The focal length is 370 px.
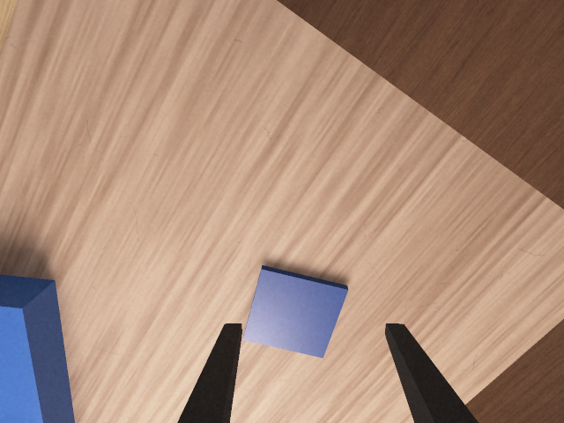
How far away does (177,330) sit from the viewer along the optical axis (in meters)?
0.22

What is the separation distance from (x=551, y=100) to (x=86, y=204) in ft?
4.15

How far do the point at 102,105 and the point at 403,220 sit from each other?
16.0 centimetres

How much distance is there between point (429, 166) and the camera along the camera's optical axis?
18.0 cm

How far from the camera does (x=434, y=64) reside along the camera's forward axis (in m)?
1.03

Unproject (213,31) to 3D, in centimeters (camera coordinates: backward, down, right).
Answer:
(-16.2, -8.0, -3.0)

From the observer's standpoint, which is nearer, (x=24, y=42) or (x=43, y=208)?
(x=24, y=42)

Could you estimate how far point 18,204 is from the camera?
19.5cm

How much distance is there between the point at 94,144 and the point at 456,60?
1.09 metres

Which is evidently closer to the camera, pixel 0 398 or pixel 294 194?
pixel 294 194

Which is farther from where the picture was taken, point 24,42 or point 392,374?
point 392,374

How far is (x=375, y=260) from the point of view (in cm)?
20.0

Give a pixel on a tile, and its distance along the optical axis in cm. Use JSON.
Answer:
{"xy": [294, 311], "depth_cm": 20.8}

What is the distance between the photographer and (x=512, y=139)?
109.2 cm

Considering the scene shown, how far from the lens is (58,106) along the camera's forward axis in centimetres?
17.6

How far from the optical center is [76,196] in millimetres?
192

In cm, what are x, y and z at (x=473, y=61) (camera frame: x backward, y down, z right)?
(-102.0, -41.9, 53.5)

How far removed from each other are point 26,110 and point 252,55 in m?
0.11
